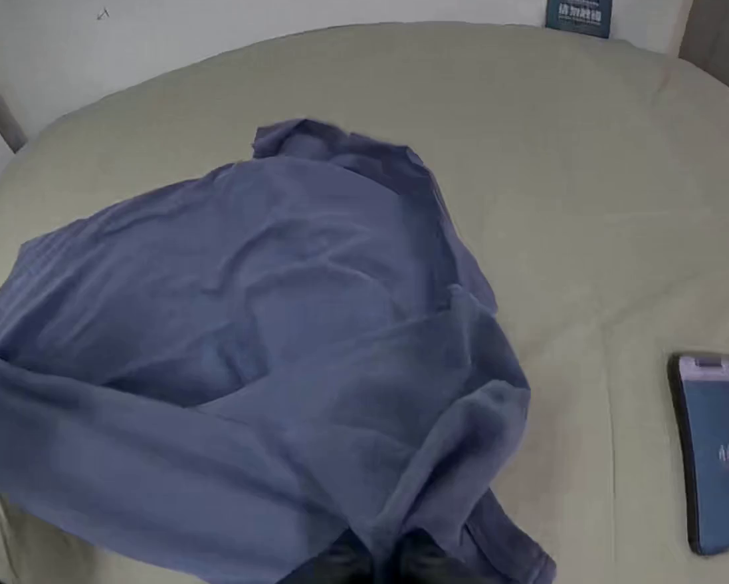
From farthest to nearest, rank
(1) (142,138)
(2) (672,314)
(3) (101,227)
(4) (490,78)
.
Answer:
(1) (142,138) > (4) (490,78) > (3) (101,227) > (2) (672,314)

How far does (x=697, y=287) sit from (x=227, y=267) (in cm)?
40.0

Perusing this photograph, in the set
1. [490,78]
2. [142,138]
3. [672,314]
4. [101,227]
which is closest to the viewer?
[672,314]

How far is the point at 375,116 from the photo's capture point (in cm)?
44.3

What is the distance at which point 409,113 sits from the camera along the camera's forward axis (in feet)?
1.441

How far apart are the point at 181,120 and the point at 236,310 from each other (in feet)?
1.606

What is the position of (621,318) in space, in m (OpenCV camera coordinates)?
(0.193, 0.013, 0.242)

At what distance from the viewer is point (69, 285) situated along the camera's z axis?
33.1 cm

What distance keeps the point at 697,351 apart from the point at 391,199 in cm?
27.7

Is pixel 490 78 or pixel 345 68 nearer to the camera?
pixel 490 78

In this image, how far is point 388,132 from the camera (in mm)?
416

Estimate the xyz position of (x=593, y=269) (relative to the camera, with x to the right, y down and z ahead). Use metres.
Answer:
(0.182, -0.025, 0.270)

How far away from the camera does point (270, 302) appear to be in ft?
0.873

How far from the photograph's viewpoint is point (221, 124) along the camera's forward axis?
51.2cm

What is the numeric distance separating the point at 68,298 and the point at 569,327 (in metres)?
0.466

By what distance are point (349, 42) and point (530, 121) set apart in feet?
1.615

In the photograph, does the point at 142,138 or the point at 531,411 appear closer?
the point at 531,411

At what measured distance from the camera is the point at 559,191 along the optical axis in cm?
32.4

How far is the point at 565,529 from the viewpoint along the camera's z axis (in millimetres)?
169

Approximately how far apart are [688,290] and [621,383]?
4.87 inches

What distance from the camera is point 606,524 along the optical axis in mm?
165

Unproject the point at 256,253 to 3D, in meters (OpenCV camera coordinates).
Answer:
(-0.086, -0.032, 0.297)
